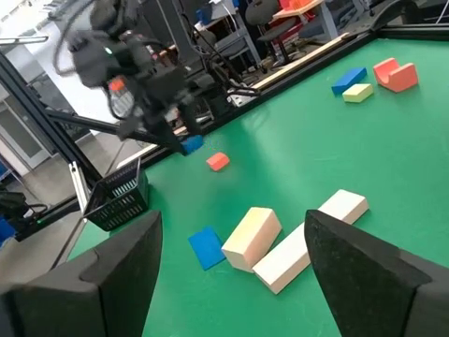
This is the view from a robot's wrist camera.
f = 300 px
In the left-right direction, the tan block at (246, 246) is displaced from the claw by 3cm to the right.
In the plane perpendicular to the gripper's axis, the tool must move to align with the blue block at (205, 241) by 1cm to the left and 14cm down.
The along-axis distance from the fingertips to the blue block at (205, 241) works out to 20cm.
To be level with the tan block at (246, 246), the gripper must still advance 15cm.
